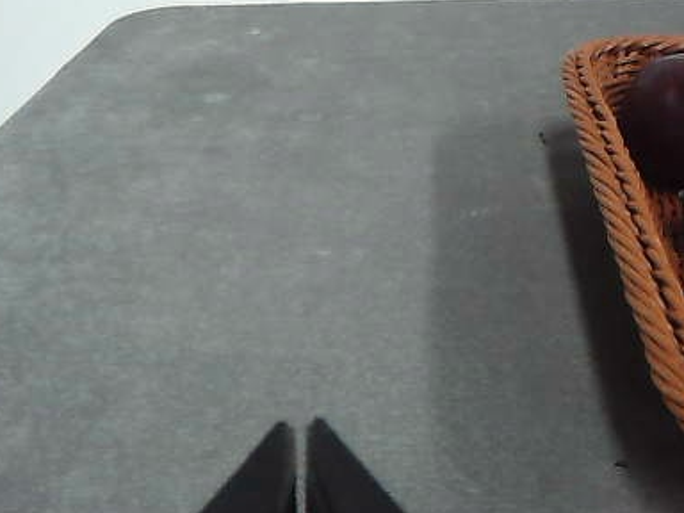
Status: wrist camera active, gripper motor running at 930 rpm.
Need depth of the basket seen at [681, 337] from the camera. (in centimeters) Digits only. 22.5
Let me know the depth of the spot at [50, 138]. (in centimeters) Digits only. 49.9
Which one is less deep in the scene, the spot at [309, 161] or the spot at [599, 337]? spot at [599, 337]
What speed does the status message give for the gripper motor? 930 rpm
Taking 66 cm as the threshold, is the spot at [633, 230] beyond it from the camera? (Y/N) N
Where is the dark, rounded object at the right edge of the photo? in the wicker basket
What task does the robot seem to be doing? It may be about to pick something out of or place something into the basket, though nothing is in its gripper yet.
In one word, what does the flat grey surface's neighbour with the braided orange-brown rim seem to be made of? wicker
